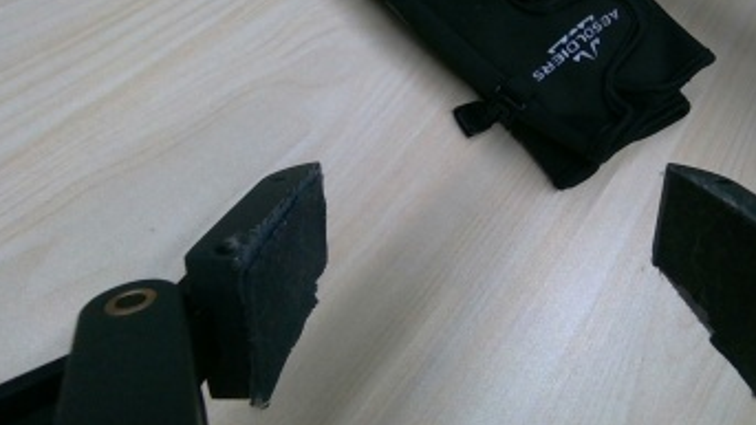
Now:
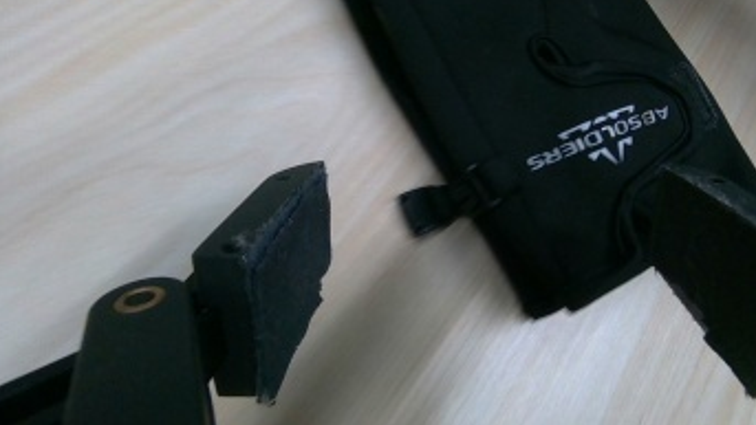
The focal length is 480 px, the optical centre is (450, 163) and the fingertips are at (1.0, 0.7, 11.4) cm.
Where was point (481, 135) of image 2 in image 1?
[494, 67]
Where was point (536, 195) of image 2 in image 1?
[547, 96]
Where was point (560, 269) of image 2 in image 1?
[581, 133]
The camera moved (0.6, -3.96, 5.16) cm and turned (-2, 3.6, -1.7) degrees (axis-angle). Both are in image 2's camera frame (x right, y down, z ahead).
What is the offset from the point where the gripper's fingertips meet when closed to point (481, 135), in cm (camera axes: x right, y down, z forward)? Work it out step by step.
Same point in image 1: (494, 67)
Lens distortion: small
With the camera's turn undone = (494, 67) rotated by (2, -3.6, 1.7) degrees = (467, 51)
Disparity in y = 51 - 135 = -84 px
Pixels from centre = 51 - 163 = -112 px
Depth = (focal length · move down - pixels from centre · move ahead) / disparity = (480 · (-3.96) - (-112) · 5.16) / (-84) = (-1900.8 - (-577.92)) / (-84) = -1322.88 / (-84) = 15.7 cm
Right of the camera = (x - centre x) · depth / focal length = (481 - 450) · 15.7 / 480 = 1.0 cm
Down from the camera = (y - centre y) · depth / focal length = (135 - 163) · 15.7 / 480 = -0.9 cm
Offset = (right, down, depth) - fingertips = (1.0, -0.9, 15.7) - (1.0, 0.7, 11.4) = (0.0, -1.6, 4.3) cm
Between the fingers? no
